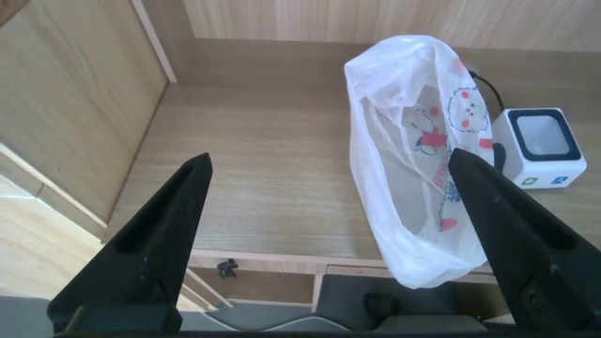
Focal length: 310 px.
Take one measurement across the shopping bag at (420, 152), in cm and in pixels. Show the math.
Physical size ≈ 34.4 cm
Edge pixels: (414, 36), (429, 288)
Size in the image = √((429 − 414)² + (288 − 36)²) = 252 px
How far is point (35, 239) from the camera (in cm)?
45.1
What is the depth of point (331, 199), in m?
0.444
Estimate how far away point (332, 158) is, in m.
0.482
